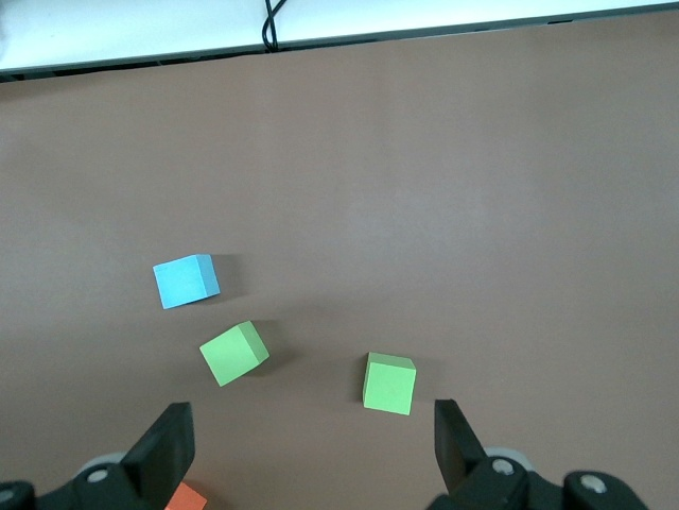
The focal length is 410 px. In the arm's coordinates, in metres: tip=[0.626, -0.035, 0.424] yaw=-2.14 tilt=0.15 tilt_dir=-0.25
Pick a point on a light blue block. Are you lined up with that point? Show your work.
Light blue block: pixel (187, 281)
Going straight down, the gripper lands at: (346, 305)
Offset right in the picture ≈ -0.204 m
Offset up in the picture ≈ 0.039 m
Picture right, in the arm's axes = (cos(yaw), sin(yaw)) = (cos(-2.14), sin(-2.14)) = (-0.539, -0.842)
Picture up, in the arm's axes = (-sin(yaw), cos(yaw)) = (0.842, -0.539)
Move = offset right × picture right + offset up × picture up = -0.204 × (-0.539, -0.842) + 0.039 × (0.842, -0.539) = (0.143, 0.151) m
New position = tip + move = (0.626, -0.035) + (0.143, 0.151) = (0.769, 0.116) m
Distance to move = √(0.143² + 0.151²) = 0.208 m
Lined up (within 0.02 m)? 0.208 ≥ 0.02, so no
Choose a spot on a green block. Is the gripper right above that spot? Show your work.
Green block: pixel (237, 351)
Going straight down, the gripper lands at: (346, 305)
Offset right in the picture ≈ -0.139 m
Offset up in the picture ≈ -0.052 m
Picture right, in the arm's axes = (cos(yaw), sin(yaw)) = (cos(-2.14), sin(-2.14)) = (-0.539, -0.842)
Picture up, in the arm's axes = (-sin(yaw), cos(yaw)) = (0.842, -0.539)
Move = offset right × picture right + offset up × picture up = -0.139 × (-0.539, -0.842) + (-0.052) × (0.842, -0.539) = (0.031, 0.145) m
New position = tip + move = (0.626, -0.035) + (0.031, 0.145) = (0.657, 0.110) m
Distance to move = √(0.031² + 0.145²) = 0.148 m
Lined up (within 0.02 m)? 0.148 ≥ 0.02, so no
